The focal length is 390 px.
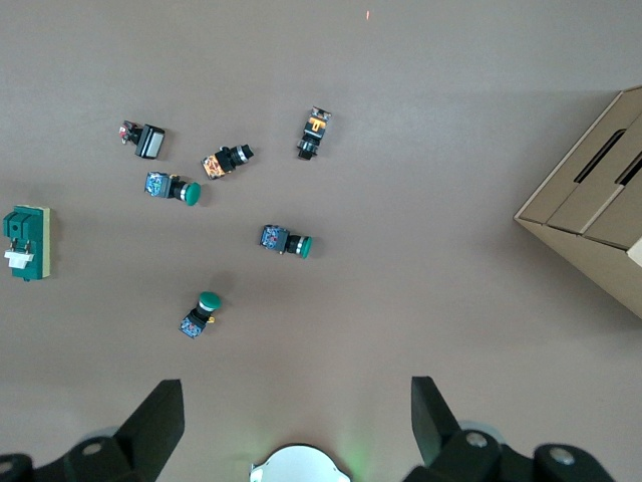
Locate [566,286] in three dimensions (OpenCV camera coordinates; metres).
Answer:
(0.406, 0.074, 0.644)

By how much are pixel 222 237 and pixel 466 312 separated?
1.419ft

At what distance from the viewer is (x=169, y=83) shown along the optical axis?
60.2 centimetres

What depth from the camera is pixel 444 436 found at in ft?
0.371

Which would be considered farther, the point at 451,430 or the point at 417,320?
the point at 417,320

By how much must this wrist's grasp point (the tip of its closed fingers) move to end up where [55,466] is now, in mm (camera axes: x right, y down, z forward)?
(-61, 0, -60)

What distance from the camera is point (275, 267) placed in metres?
0.655

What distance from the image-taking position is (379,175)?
619 millimetres

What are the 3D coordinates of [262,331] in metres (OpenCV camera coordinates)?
(-0.107, 0.156, 0.679)

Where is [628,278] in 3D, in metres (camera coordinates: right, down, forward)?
(0.367, 0.043, 0.462)

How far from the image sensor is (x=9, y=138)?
62.6 cm

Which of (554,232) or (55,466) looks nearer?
(55,466)

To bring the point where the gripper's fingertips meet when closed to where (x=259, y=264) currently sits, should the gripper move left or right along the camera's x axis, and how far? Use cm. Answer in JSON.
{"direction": "left", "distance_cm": 9.7}

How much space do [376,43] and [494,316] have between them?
481mm

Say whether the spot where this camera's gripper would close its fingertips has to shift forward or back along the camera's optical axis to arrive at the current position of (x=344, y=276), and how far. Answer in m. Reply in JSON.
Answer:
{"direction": "forward", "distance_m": 0.490}

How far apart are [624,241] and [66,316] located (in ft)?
2.725

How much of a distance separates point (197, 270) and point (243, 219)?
0.121 meters

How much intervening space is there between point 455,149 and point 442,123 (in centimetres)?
4.5

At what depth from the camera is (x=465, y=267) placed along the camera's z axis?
2.112 feet

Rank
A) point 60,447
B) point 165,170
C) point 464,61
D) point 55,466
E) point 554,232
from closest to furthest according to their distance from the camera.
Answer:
point 55,466, point 554,232, point 464,61, point 165,170, point 60,447

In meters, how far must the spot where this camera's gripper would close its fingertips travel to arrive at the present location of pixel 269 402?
0.595

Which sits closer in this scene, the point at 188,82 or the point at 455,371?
the point at 188,82

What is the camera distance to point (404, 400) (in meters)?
0.695

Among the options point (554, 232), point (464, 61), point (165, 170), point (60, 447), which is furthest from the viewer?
point (60, 447)

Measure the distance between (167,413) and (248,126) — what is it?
0.539 meters

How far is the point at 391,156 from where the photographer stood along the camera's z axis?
0.612 metres

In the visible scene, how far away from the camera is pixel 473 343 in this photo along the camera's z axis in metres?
0.670
